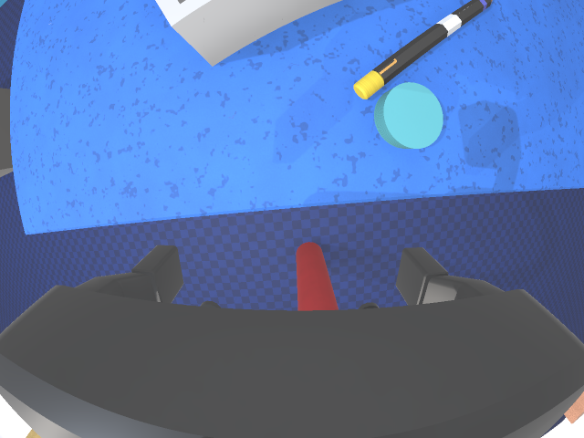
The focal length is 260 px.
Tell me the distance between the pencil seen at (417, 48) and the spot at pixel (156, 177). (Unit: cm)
roughly 15.8 cm
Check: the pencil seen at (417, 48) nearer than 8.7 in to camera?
yep
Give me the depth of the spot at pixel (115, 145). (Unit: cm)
roughly 12.8 cm
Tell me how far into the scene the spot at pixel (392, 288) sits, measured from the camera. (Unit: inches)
roughly 36.5 in
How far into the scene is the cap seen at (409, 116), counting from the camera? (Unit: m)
roughly 0.111 m
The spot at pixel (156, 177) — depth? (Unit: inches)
roughly 5.3 in
